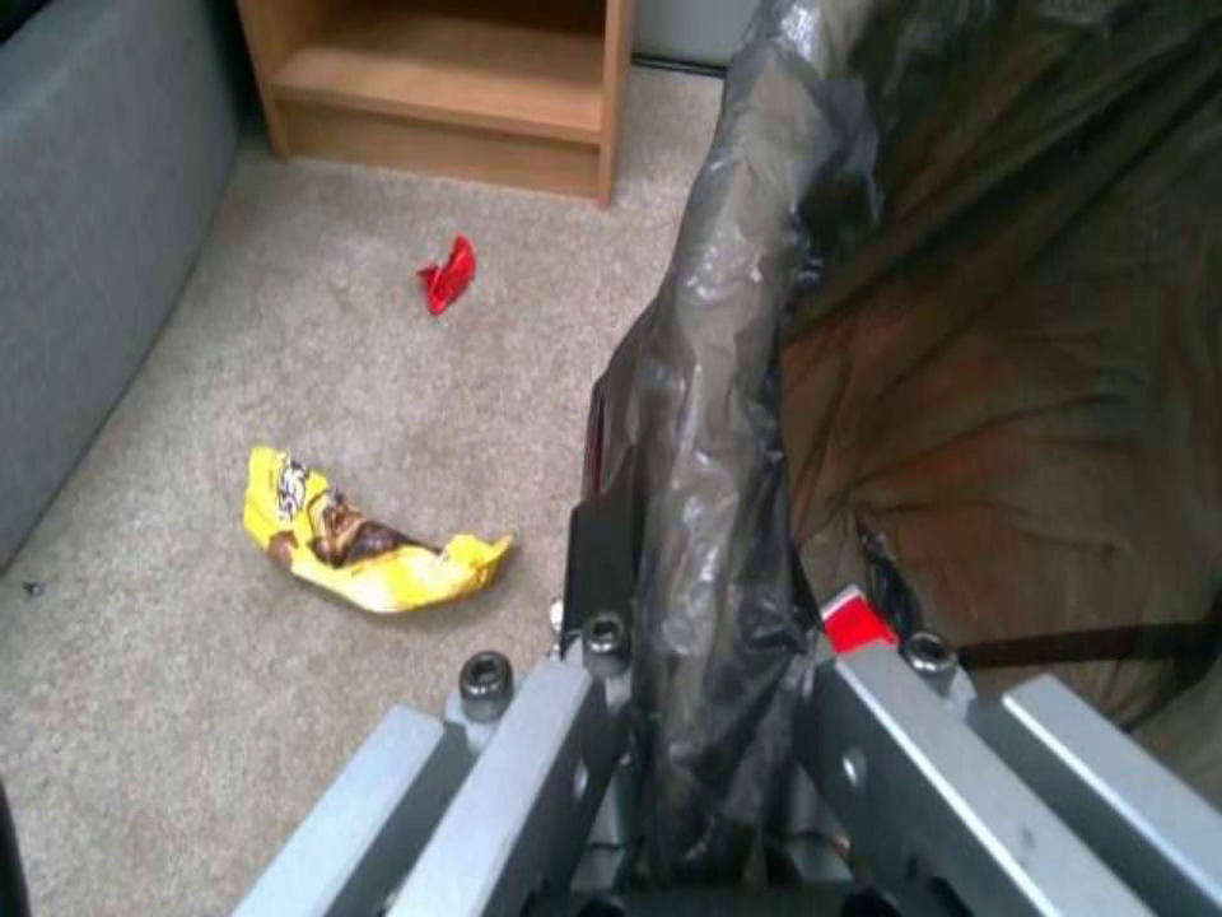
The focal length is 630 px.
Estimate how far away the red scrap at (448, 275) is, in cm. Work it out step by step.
Physical size ≈ 6.5 cm
Edges: (426, 296), (474, 252)
Size in the image = √((474 − 426)² + (296 − 252)²) = 65 px
Distance from the camera = focal length × physical size / size in the image = 630 × 6.5 / 65 = 63.0 cm
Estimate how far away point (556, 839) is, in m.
0.082
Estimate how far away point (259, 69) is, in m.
0.667
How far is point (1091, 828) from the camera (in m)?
0.076
